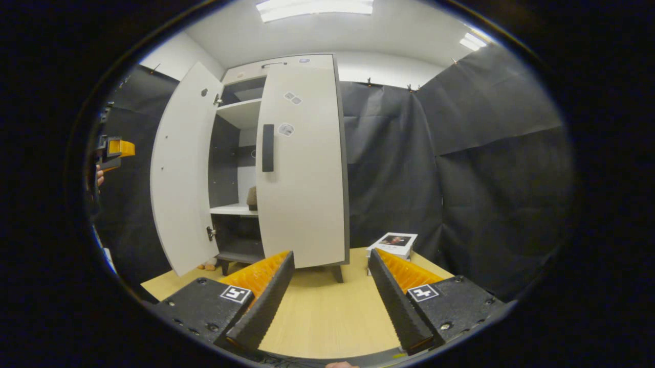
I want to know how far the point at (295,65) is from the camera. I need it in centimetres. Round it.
49 cm

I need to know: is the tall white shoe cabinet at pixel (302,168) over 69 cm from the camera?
No

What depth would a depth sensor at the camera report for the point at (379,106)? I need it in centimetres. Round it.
104 cm

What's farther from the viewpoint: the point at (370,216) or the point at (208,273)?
The point at (370,216)

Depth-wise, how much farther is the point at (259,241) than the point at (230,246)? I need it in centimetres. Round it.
9 cm

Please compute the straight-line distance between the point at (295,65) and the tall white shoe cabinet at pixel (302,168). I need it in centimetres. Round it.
52 cm

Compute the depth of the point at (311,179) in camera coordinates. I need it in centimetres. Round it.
48 cm

